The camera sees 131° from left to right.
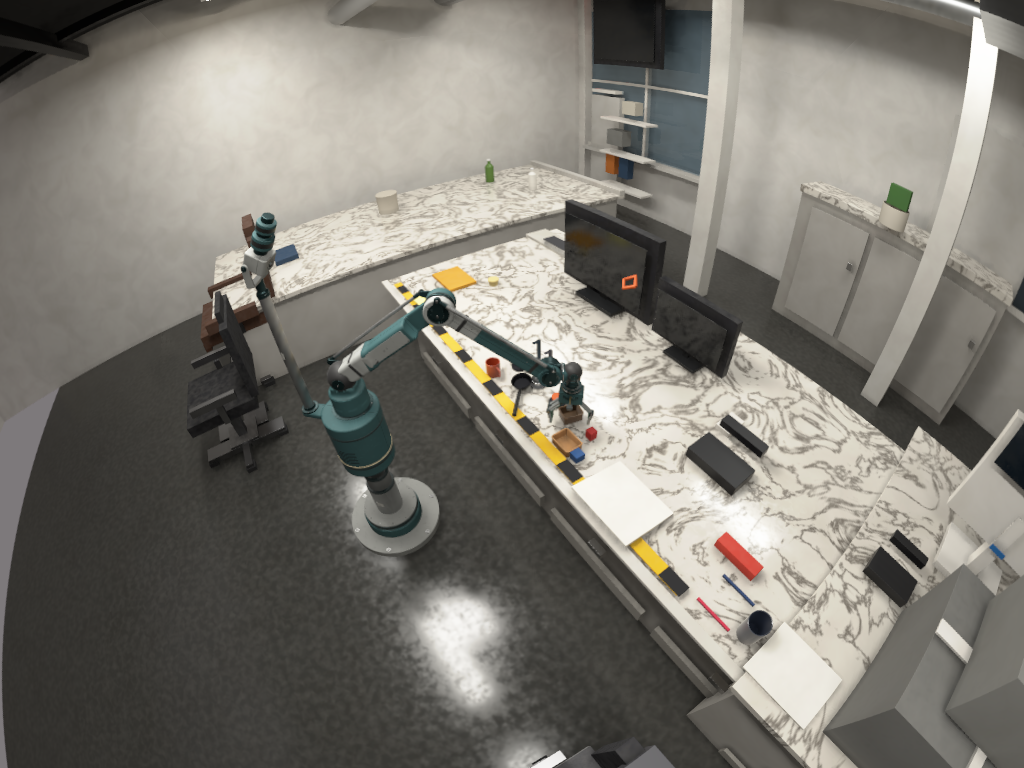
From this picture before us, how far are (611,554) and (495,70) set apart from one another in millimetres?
6043

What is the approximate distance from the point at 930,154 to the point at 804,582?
412.3cm

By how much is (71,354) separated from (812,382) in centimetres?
776.0

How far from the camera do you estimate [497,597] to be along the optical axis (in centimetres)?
222.6

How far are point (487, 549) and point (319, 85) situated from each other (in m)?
5.22

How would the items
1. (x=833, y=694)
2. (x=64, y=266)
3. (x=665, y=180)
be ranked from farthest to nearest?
1. (x=665, y=180)
2. (x=64, y=266)
3. (x=833, y=694)

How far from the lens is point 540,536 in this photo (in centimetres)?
250.3

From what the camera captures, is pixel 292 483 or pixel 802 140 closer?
pixel 292 483

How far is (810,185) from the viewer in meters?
3.30

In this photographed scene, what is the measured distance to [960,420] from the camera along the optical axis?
2811mm

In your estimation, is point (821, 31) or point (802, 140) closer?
point (821, 31)

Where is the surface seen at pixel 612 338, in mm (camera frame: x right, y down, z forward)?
(607, -275, 2652)

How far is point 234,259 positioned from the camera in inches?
161.31

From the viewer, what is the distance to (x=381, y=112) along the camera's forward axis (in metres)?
4.74

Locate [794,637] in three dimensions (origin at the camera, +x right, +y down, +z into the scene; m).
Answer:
(1.026, 0.921, 1.218)

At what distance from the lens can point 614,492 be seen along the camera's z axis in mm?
1798

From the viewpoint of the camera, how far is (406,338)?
5.652ft

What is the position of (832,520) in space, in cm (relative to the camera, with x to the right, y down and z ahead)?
(144.4, 61.5, 159.4)

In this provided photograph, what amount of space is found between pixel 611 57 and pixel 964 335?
513.2cm

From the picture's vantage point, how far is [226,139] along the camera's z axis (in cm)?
387.8

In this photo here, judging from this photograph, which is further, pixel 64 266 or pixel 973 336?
pixel 64 266

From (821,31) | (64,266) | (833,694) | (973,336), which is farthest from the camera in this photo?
(64,266)

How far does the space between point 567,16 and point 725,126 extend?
12.585ft
